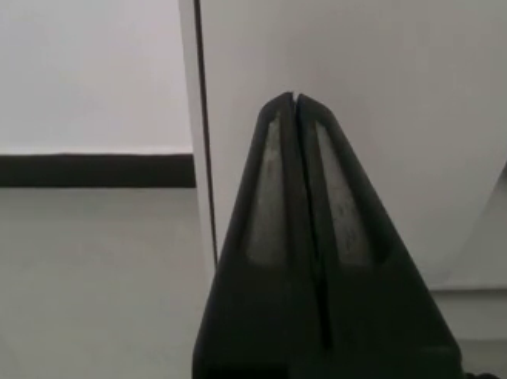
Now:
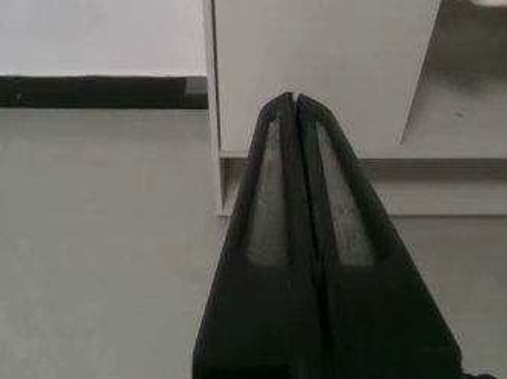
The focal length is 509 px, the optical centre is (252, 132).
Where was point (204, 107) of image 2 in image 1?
[193, 182]
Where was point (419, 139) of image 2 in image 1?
[470, 262]
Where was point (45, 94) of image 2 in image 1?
[7, 175]
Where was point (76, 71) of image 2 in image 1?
[43, 149]
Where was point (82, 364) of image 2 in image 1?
out of view
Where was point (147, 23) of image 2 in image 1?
[127, 97]
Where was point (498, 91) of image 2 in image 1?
out of view
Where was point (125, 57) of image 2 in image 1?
[102, 134]
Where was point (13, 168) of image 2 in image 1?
out of view
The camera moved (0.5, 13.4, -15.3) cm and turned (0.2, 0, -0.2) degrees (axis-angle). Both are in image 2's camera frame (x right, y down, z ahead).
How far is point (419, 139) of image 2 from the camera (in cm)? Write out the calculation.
Match in image 1: (470, 262)
Lens distortion: small
Without the rotation = (470, 262) rotated by (-0.2, 0, 0.2) degrees = (470, 265)
Shift in y = 265 - 139 = 126 px
Pixels from centre = 265 - 132 = 133 px
Depth = (focal length * move down - pixels from centre * move ahead) / shift = (509 * 13.4 - 133 * (-15.3)) / 126 = (6820.6 - (-2034.9)) / 126 = 8855.5 / 126 = 70.3 cm
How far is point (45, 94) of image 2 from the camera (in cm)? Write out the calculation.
Match in image 1: (7, 175)
Lens distortion: small
Without the rotation = (7, 175) rotated by (-0.2, 0, 0.2) degrees = (7, 176)
Shift in y = 176 - 94 = 82 px
Pixels from centre = 176 - 132 = 44 px
Depth = (focal length * move down - pixels from centre * move ahead) / shift = (509 * 13.4 - 44 * (-15.3)) / 82 = (6820.6 - (-673.2)) / 82 = 7493.8 / 82 = 91.4 cm
